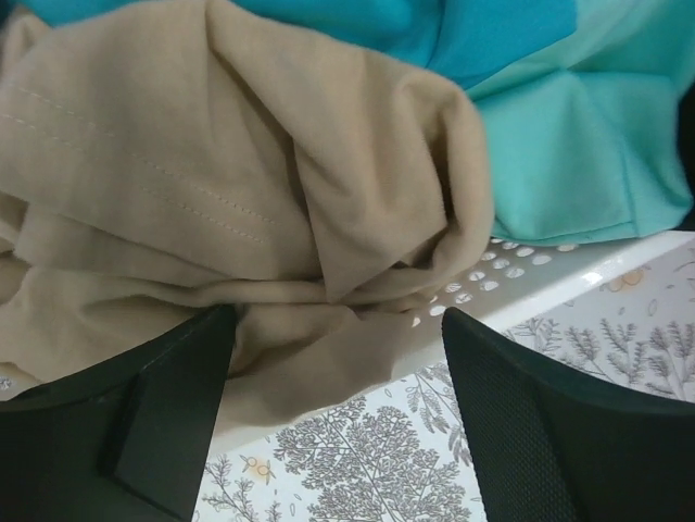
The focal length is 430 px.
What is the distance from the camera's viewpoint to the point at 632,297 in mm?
241

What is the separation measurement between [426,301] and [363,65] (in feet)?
0.290

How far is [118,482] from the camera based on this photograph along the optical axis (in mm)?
74

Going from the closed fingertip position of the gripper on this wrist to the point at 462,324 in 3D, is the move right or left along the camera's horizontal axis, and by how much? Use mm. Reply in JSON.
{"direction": "right", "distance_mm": 38}

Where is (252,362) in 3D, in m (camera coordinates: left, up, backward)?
(0.030, -0.034, -0.150)

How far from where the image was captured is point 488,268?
0.564ft

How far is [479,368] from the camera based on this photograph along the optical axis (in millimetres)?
109

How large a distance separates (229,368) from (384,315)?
58 millimetres

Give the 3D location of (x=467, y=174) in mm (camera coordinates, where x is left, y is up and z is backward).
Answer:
(-37, 26, -123)

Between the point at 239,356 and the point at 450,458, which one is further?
the point at 450,458

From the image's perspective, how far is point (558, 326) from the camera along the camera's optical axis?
244 millimetres

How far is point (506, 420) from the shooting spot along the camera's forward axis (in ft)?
0.300

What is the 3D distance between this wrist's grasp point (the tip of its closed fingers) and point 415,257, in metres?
0.035

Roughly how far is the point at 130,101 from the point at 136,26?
17 millimetres

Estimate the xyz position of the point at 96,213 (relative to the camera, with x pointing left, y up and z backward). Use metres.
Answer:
(0.065, 0.014, -0.114)

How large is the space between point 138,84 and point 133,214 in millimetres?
34

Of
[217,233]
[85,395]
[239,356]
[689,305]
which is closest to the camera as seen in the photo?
[85,395]

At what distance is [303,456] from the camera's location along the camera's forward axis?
0.857 ft

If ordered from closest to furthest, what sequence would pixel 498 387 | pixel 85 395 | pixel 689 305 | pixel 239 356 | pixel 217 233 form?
pixel 85 395 → pixel 498 387 → pixel 217 233 → pixel 239 356 → pixel 689 305

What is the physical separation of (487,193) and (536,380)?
6.4cm

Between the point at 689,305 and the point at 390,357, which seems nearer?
the point at 390,357

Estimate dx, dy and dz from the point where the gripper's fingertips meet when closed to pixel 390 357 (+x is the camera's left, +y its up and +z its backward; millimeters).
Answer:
(-20, -15, -2)

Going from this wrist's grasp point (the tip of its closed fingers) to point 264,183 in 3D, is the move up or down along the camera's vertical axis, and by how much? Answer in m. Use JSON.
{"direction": "up", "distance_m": 0.042}

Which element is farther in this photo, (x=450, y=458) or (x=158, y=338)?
(x=450, y=458)

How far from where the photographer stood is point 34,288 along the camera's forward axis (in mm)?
130

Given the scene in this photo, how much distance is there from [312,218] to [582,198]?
95mm

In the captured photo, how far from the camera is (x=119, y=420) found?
0.075 meters
